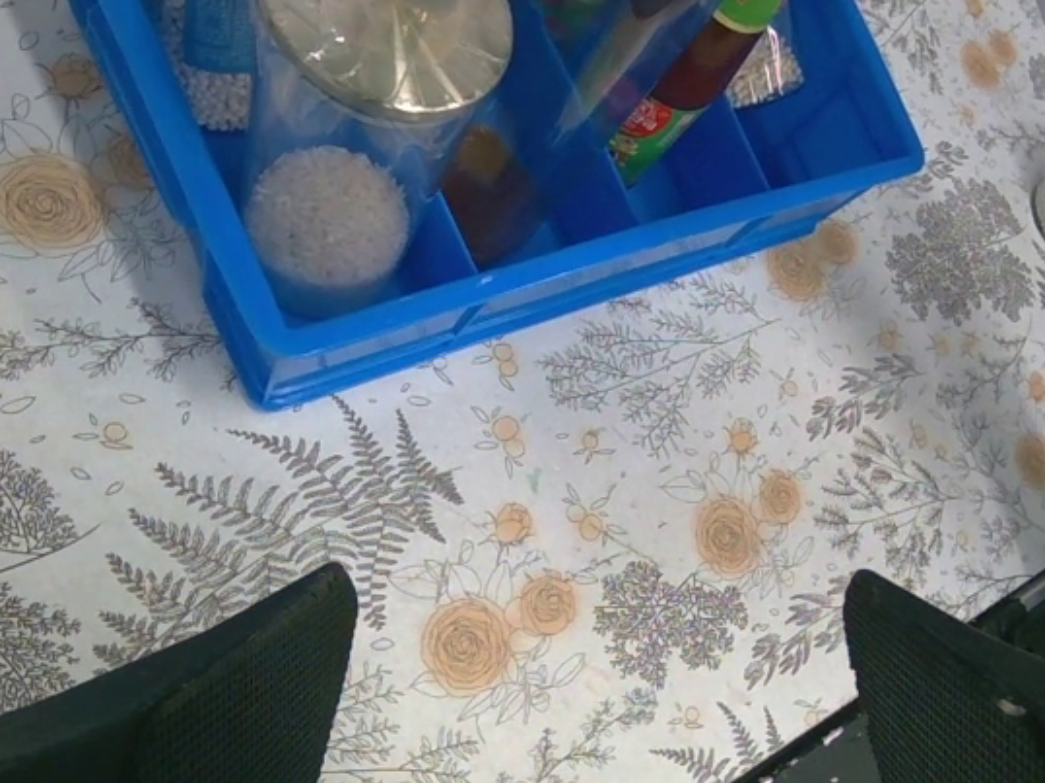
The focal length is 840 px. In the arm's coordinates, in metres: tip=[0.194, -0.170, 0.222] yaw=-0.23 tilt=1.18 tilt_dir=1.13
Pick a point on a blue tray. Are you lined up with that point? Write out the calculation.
Blue tray: at (836, 135)
Going straight down, the gripper lands at: (366, 641)
Offset right in the picture ≈ 0.218 m
Offset up in the picture ≈ 0.275 m
Picture right, in the arm's axes = (cos(yaw), sin(yaw)) = (cos(-0.23), sin(-0.23)) = (0.974, -0.228)
Picture up, in the arm's axes = (-sin(yaw), cos(yaw)) = (0.228, 0.974)
Move = offset right × picture right + offset up × picture up = 0.218 × (0.974, -0.228) + 0.275 × (0.228, 0.974) = (0.275, 0.218) m
Target = tip + move = (0.194, -0.170) + (0.275, 0.218) = (0.469, 0.048) m
Length of the move = √(0.275² + 0.218²) = 0.351 m
Lined up (within 0.02 m)? 0.351 ≥ 0.02, so no
